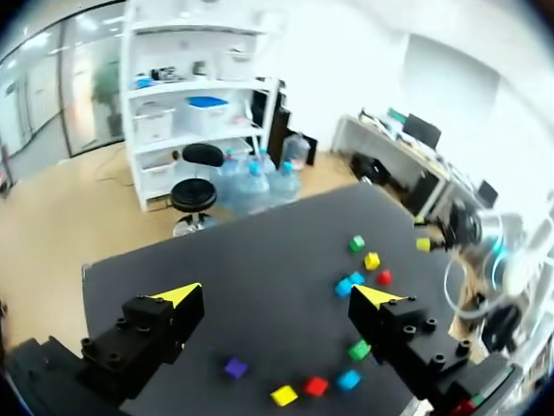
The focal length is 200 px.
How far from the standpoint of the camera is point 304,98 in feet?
7.343

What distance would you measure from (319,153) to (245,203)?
1.871 meters

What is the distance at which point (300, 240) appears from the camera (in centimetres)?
56.0

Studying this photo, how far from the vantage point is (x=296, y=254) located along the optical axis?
1.710 feet

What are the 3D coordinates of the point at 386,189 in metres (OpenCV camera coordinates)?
(1.541, -0.265, 2.561)

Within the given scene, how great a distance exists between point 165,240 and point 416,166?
10.416 ft

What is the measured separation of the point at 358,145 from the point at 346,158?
0.446 meters

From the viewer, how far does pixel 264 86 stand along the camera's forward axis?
1.393 metres

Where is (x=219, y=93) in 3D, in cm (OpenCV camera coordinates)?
(-52.8, -106.6, 161.3)

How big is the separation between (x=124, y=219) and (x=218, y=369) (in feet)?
5.239

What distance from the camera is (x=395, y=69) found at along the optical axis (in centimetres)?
237.6

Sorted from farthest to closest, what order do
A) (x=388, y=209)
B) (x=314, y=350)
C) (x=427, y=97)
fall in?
(x=427, y=97) → (x=388, y=209) → (x=314, y=350)

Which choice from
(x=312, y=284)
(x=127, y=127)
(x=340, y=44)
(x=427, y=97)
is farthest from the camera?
(x=427, y=97)

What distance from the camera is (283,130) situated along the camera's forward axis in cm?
195.5

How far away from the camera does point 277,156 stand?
7.005ft

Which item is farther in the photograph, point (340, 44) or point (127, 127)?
point (340, 44)

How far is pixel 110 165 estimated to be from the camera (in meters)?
1.820

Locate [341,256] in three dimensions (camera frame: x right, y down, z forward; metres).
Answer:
(0.182, 0.136, 0.545)

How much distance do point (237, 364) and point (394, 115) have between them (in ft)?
11.782

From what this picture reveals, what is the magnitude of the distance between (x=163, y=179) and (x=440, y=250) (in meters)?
1.810

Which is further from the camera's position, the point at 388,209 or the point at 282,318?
the point at 388,209

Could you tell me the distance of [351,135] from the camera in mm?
2974

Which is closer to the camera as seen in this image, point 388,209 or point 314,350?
point 314,350
